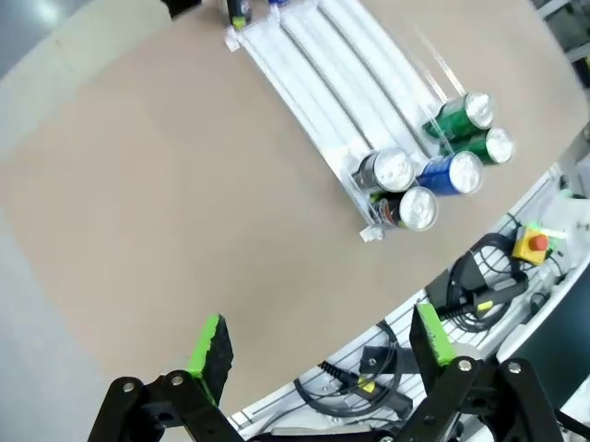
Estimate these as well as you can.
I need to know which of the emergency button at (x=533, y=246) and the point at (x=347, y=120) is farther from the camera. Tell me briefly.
The emergency button at (x=533, y=246) is further.

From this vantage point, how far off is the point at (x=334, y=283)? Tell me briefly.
49.6 cm.

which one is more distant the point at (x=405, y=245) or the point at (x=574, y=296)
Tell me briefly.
The point at (x=574, y=296), it's more distant.

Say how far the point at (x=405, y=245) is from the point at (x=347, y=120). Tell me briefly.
It's about 21.4 cm.

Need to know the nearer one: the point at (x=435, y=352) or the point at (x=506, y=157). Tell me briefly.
The point at (x=435, y=352) is closest.

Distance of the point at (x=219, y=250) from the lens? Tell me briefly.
47.5 cm, roughly.

